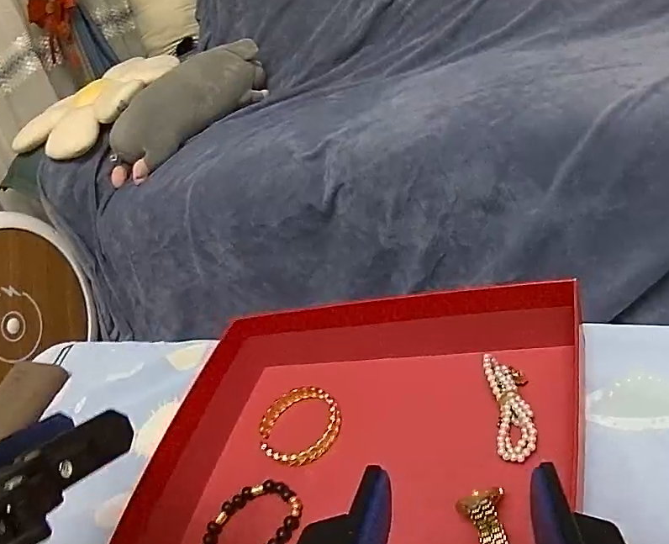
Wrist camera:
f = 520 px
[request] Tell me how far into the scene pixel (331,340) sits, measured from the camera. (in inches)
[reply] Roughly 13.7 in.
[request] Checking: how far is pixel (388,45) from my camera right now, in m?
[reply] Roughly 1.073 m.
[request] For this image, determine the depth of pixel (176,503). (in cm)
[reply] Roughly 29.1 cm.
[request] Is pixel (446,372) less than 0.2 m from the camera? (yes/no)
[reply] No.
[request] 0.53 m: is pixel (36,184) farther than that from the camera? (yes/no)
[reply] Yes.
